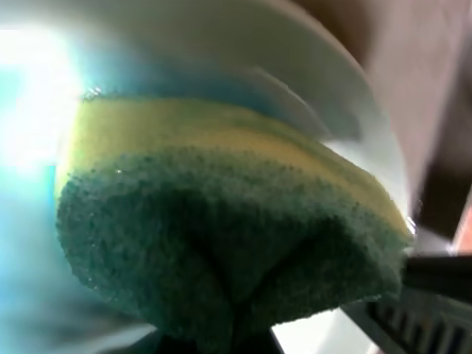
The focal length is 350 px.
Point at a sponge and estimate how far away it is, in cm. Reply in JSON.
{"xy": [231, 231], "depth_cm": 7.3}
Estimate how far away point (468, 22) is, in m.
0.126
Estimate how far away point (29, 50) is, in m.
0.062
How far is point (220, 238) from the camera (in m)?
0.073
